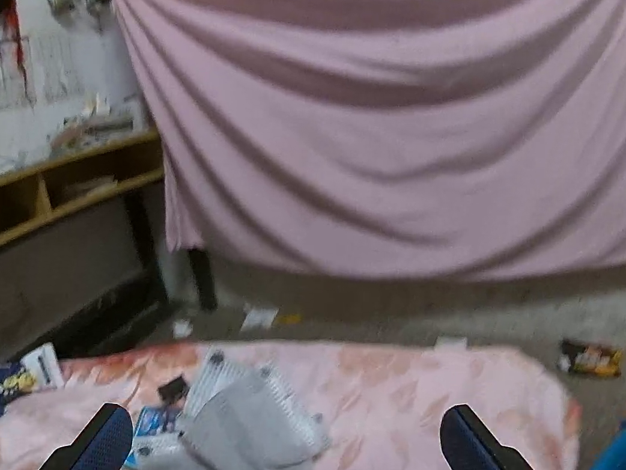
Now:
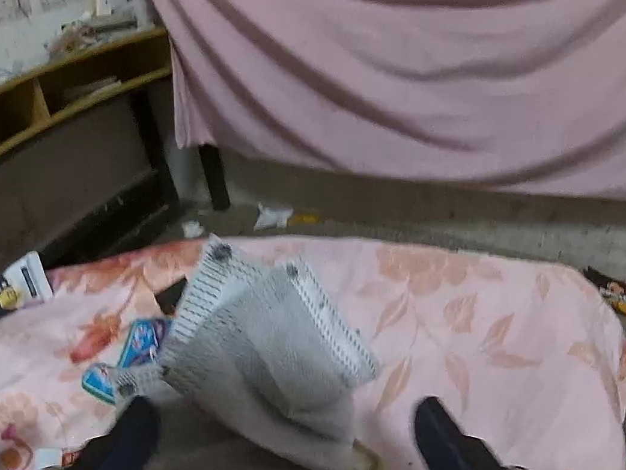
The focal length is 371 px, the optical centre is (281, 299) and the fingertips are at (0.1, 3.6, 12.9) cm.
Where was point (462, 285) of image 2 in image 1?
[406, 375]
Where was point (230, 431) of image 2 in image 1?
out of view
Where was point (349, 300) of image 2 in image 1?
[313, 393]
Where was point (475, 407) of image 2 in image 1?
[413, 467]
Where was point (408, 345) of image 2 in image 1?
[360, 425]
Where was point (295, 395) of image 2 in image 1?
[269, 456]
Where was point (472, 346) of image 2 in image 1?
[412, 422]
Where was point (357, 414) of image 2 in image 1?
out of view
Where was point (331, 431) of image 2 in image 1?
out of view
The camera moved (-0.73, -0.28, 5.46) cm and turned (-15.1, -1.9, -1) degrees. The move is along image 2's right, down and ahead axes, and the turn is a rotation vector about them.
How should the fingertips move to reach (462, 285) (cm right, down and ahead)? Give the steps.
Same point in image 1: (406, 375)
Lens distortion: too large to triangulate
Depth by eye: about 18.6 cm
Right of the camera: about 9.9 cm
Down from the camera: about -0.8 cm
From the fingertips = (right, down, depth) - fingertips = (9.9, -0.8, 18.6) - (0.1, 3.6, 12.9) = (9.8, -4.4, 5.7) cm
Between the fingers? no
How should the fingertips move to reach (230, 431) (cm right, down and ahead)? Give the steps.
Same point in image 1: out of view, so can't triangulate
Depth by eye: about 11.1 cm
Right of the camera: about -1.6 cm
Down from the camera: about 4.2 cm
From the fingertips = (right, down, depth) - fingertips = (-1.6, 4.2, 11.1) - (0.1, 3.6, 12.9) = (-1.7, 0.6, -1.8) cm
Between the fingers? yes
